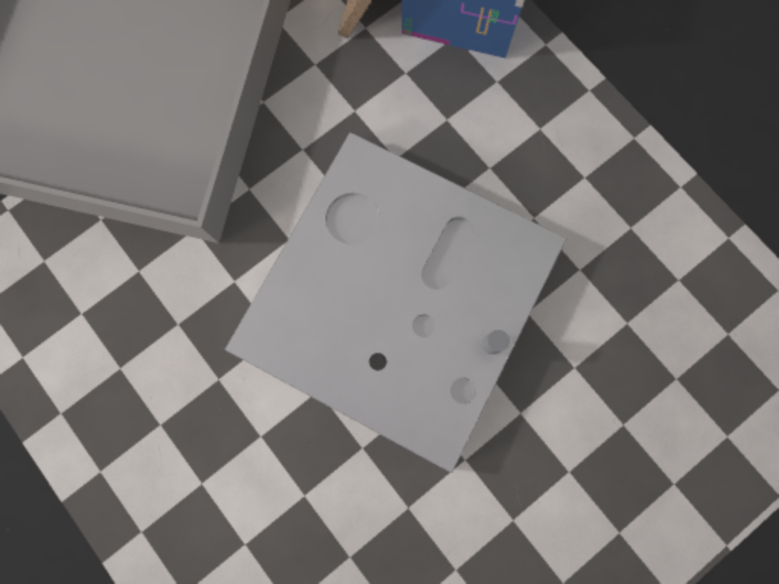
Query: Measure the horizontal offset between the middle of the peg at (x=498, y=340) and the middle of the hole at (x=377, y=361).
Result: 2.5 inches
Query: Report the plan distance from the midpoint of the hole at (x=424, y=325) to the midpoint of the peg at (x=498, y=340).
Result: 1.5 inches
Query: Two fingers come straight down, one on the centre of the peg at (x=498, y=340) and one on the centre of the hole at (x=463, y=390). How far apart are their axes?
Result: 1.2 inches
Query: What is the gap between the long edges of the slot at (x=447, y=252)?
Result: 0.7 inches
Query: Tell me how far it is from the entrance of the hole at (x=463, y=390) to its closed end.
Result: 0.2 inches
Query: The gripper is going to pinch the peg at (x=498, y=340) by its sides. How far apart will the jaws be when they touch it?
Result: 0.4 inches
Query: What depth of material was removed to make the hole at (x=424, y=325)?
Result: 0.2 inches
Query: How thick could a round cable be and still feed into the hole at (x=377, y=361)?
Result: 0.4 inches
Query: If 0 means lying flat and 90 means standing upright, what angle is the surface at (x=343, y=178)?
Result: 0 degrees
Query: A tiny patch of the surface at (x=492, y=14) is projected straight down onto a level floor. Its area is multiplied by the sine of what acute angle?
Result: 0 degrees
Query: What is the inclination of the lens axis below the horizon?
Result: 80 degrees
